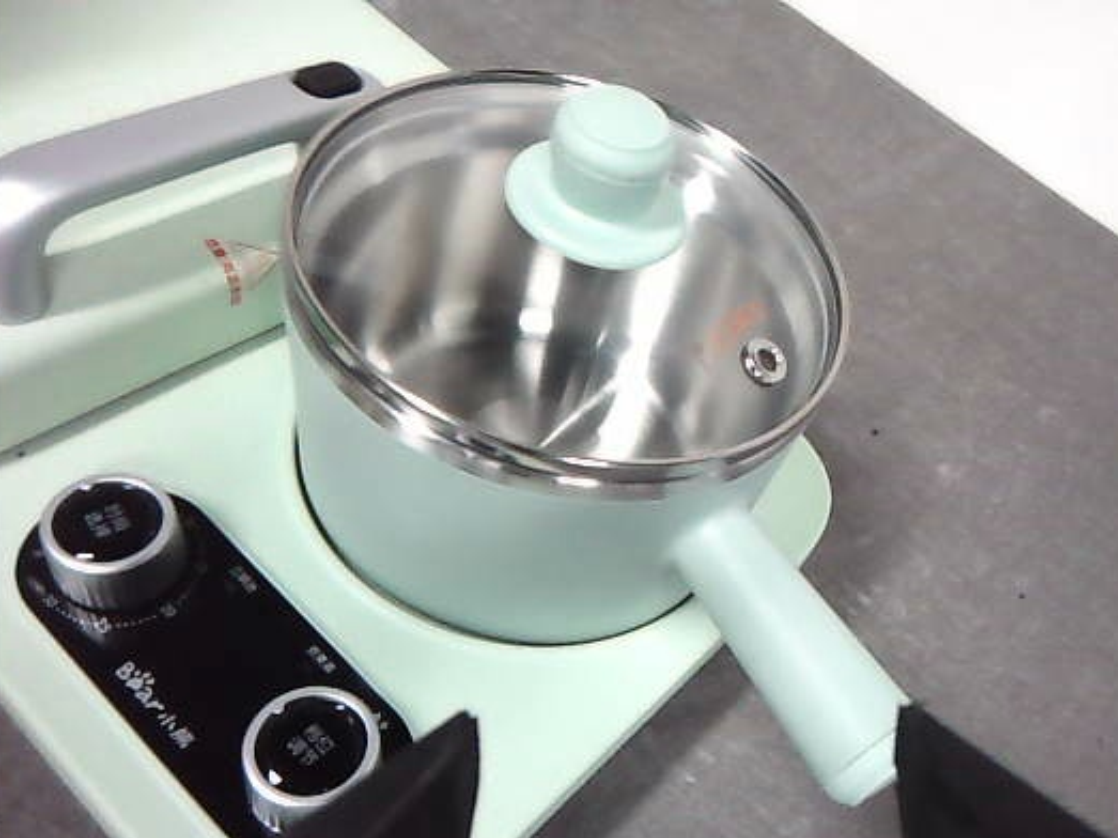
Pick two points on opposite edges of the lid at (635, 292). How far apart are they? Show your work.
Physical span ≈ 15.3 cm
Edges: (288, 237), (843, 326)
Apparent span = √((843 − 288)² + (326 − 237)²) = 562 px
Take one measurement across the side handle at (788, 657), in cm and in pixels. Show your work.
Physical span ≈ 2.8 cm
Edges: (752, 681), (841, 622)
Apparent span = √((841 − 752)² + (681 − 622)²) = 107 px
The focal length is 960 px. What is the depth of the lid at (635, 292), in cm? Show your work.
Depth = focal length × physical span ÷ apparent span = 960 × 15.3 ÷ 562 = 26.1 cm
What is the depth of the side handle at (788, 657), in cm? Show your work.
Depth = focal length × physical span ÷ apparent span = 960 × 2.8 ÷ 107 = 25.1 cm
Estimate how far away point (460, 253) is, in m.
0.274
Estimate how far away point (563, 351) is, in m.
0.260
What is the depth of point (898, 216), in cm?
59.0
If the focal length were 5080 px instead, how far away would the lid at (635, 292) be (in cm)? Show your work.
Depth = focal length × physical span ÷ apparent span = 5080 × 15.3 ÷ 562 = 138.3 cm
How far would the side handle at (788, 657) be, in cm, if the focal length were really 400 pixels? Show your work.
Depth = focal length × physical span ÷ apparent span = 400 × 2.8 ÷ 107 = 10.5 cm
